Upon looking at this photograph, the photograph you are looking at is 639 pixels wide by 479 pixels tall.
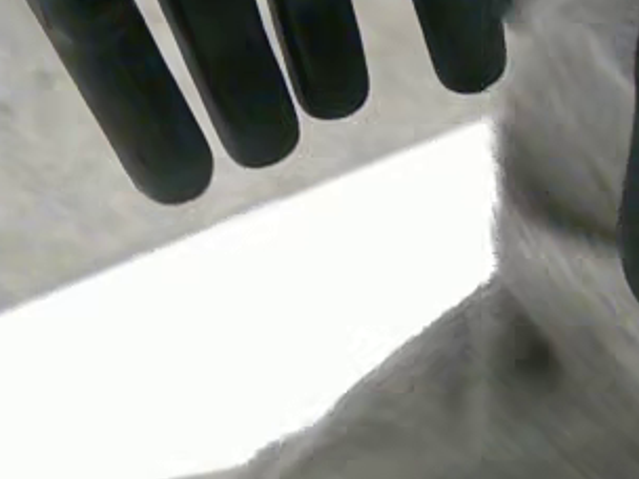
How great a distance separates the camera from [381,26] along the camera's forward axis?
2.817 ft

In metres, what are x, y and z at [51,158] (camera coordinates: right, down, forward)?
(-0.217, -0.067, 0.704)

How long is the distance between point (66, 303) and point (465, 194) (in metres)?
0.351

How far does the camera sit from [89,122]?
28.20 inches

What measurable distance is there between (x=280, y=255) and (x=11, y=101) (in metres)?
0.244

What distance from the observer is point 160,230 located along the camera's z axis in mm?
757

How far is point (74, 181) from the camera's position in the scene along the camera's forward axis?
0.716 meters

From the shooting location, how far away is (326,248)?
68.9cm

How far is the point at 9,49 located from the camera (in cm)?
67.7

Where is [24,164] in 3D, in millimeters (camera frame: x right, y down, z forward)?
(-235, -60, 693)

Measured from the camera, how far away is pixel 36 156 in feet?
2.289

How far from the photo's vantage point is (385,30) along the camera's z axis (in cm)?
86.3

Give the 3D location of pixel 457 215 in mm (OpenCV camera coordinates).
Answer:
(119, -21, 703)

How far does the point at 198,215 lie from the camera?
2.542ft
